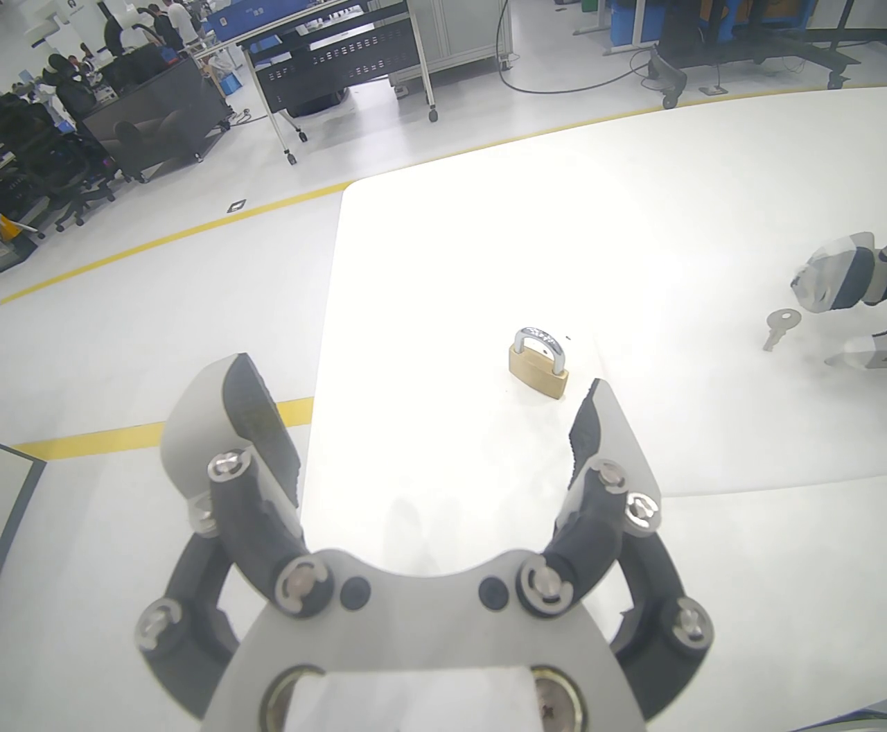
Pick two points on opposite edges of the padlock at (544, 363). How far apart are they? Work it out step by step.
Physical size ≈ 4.3 cm
Edges: (511, 345), (567, 375)
Apparent size = √((567 − 511)² + (375 − 345)²) = 64 px
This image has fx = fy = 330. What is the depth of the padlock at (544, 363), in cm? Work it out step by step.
Depth = focal length × physical size / apparent size = 330 × 4.3 / 64 = 22.2 cm
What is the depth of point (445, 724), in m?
0.043
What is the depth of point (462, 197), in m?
0.401
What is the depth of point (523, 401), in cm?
24.9
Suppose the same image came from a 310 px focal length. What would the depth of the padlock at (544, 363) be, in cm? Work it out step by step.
Depth = focal length × physical size / apparent size = 310 × 4.3 / 64 = 20.8 cm
